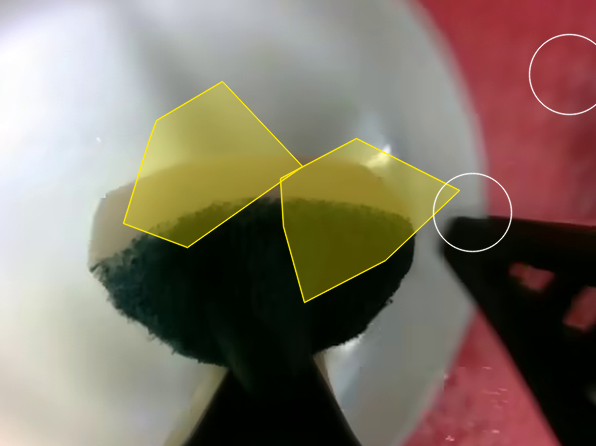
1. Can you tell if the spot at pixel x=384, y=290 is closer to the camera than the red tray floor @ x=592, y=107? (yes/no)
Yes
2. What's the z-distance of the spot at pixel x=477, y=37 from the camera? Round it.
15 cm
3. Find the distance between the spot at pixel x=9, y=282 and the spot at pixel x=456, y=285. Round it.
16 cm
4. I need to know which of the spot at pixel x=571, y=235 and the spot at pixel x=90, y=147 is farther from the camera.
The spot at pixel x=571, y=235
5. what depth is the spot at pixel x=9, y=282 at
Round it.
10 cm
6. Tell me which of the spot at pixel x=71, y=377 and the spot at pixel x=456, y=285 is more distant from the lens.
The spot at pixel x=456, y=285
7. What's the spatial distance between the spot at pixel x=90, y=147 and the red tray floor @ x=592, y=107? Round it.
21 cm
